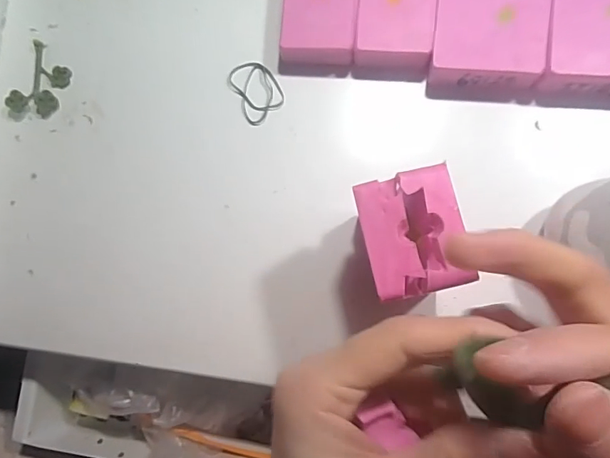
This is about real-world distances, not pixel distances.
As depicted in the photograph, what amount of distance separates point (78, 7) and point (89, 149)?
0.325 ft

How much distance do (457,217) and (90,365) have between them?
27.0 centimetres

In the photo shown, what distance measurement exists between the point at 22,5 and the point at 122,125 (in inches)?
4.64

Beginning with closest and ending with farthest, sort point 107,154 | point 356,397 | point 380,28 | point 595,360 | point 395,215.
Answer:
point 595,360 < point 356,397 < point 395,215 < point 380,28 < point 107,154

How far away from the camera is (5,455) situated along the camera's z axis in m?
0.323

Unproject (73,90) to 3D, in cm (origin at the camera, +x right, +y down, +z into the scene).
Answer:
(-15.4, -9.1, 28.8)

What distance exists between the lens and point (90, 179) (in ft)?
0.913

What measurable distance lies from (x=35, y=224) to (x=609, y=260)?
1.059ft

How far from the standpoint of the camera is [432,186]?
18.5 centimetres

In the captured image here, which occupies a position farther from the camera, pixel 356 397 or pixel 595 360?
pixel 356 397

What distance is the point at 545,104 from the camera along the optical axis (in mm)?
257

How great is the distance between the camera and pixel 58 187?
0.281 m

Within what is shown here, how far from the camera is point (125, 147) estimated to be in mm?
282

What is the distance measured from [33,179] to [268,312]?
7.07 inches

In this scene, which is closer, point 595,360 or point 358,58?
point 595,360

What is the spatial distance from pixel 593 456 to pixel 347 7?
0.243m

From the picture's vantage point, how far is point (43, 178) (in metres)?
0.283

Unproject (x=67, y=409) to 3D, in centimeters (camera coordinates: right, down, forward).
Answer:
(-18.3, 13.9, 32.0)

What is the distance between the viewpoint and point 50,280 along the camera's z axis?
0.891 ft

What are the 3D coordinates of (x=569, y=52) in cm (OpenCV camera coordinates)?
(13.8, -9.2, 23.6)

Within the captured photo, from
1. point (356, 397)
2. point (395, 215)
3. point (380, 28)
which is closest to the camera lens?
point (356, 397)

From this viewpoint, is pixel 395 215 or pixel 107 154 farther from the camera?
pixel 107 154

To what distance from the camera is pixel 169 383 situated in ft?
0.993
